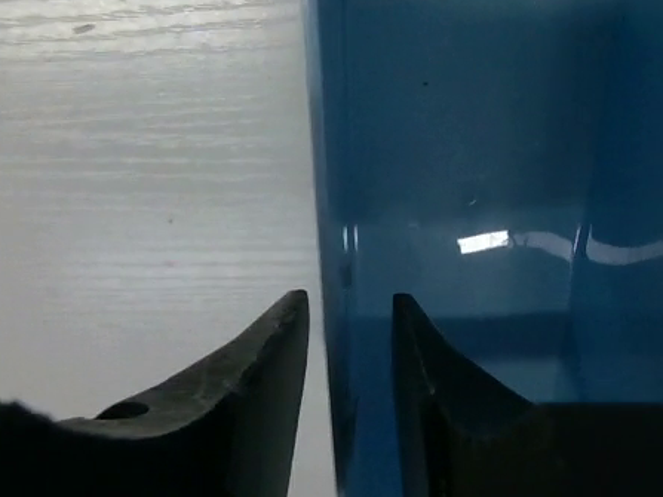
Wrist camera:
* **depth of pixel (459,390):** 8.4 centimeters
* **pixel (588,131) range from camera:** 15.6 centimeters
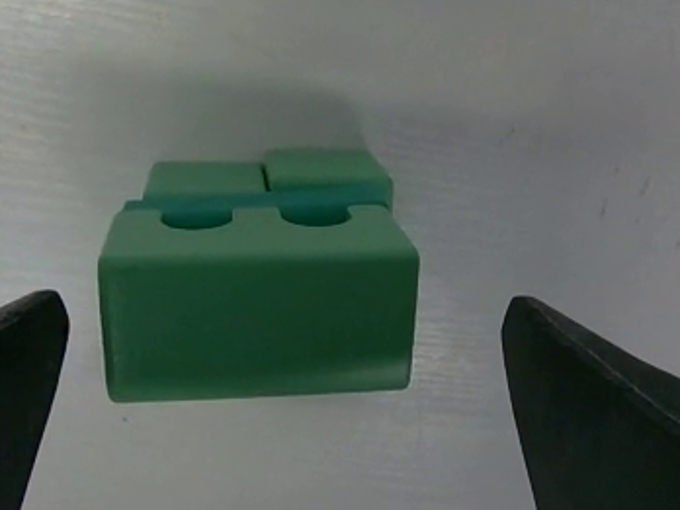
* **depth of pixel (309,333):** 14.5 centimeters
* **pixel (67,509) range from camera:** 23.9 centimeters
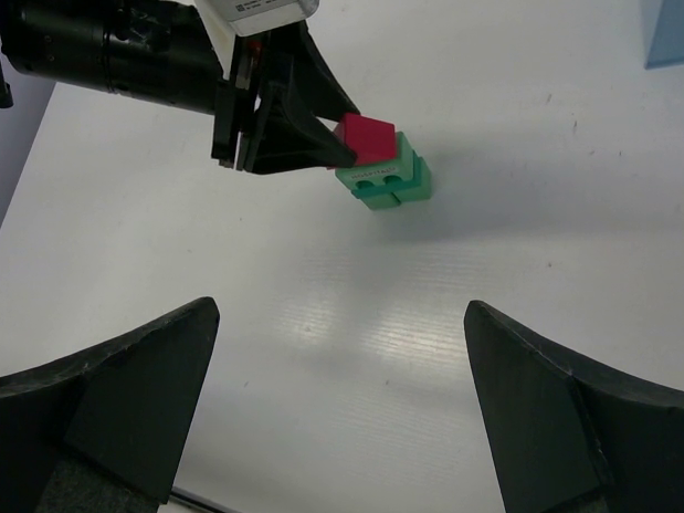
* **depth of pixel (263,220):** 47.3 centimeters
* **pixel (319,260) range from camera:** 42.9 centimeters
